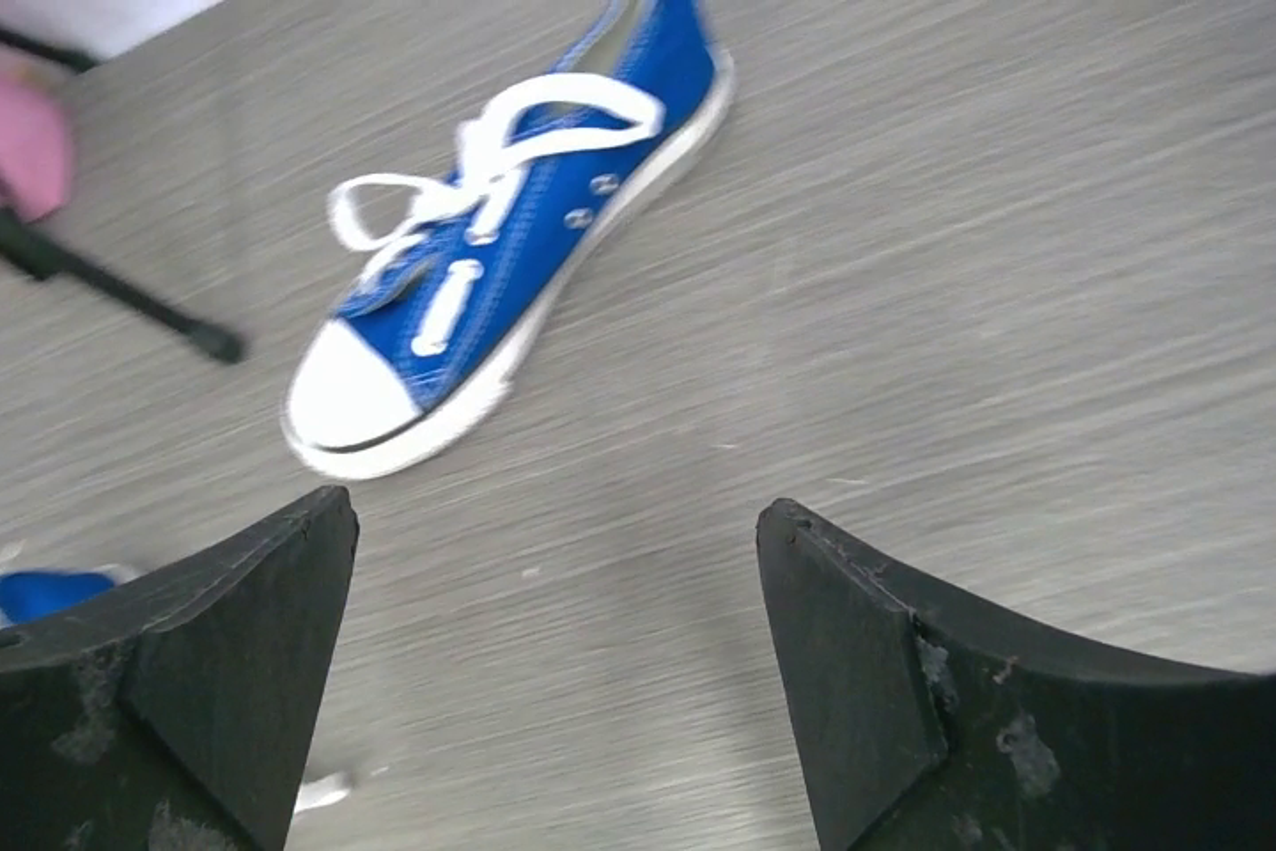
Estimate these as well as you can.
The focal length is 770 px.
After rotating this photo by 180 degrees, is the white toe cap at (351, 406) to the right or left of the blue shoe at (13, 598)? -> Left.
Told to pick the object farther right in the photo, which should the robot choose: the blue shoe or the white toe cap at (351, 406)? -> The white toe cap.
